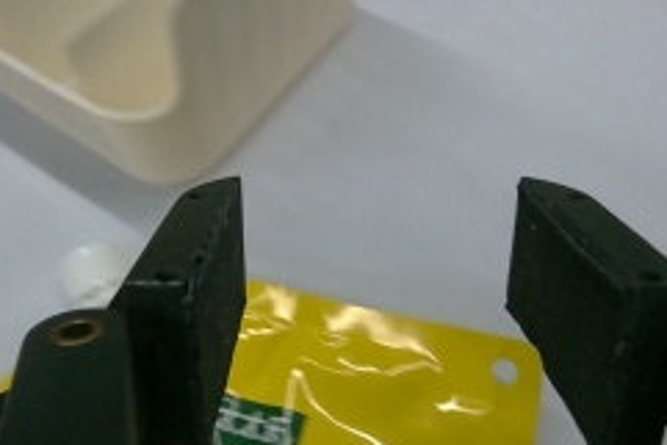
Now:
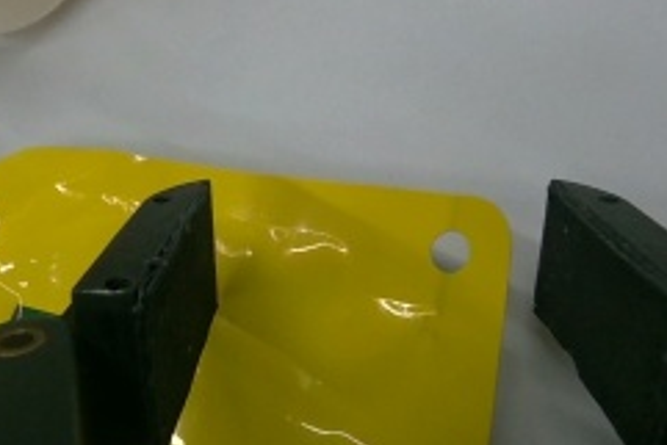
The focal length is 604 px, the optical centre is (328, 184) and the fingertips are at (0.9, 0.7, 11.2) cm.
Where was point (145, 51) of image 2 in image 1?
[275, 201]
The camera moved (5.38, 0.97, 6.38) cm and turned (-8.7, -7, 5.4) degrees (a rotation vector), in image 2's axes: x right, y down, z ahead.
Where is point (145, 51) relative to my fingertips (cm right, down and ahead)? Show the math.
Same point in image 1: (275, 201)
Lens distortion: small
Without the rotation = (275, 201) rotated by (8.7, 7, -5.4) degrees = (346, 110)
Disparity in x = 346 - 145 = 201 px
Pixels from centre = 346 - 328 = 18 px
Depth = (focal length × move right - pixels from centre × move ahead) / disparity = (604 × 5.38 - 18 × 6.38) / 201 = (3249.52 - 114.84) / 201 = 3134.68 / 201 = 15.6 cm
Right of the camera = (x - centre x) × depth / focal length = (145 - 328) × 15.6 / 604 = -4.7 cm
Down from the camera = (y - centre y) × depth / focal length = (51 - 184) × 15.6 / 604 = -3.4 cm
Offset = (right, down, depth) - fingertips = (-4.7, -3.4, 15.6) - (0.9, 0.7, 11.2) = (-5.6, -4.1, 4.4) cm
Between the fingers? no
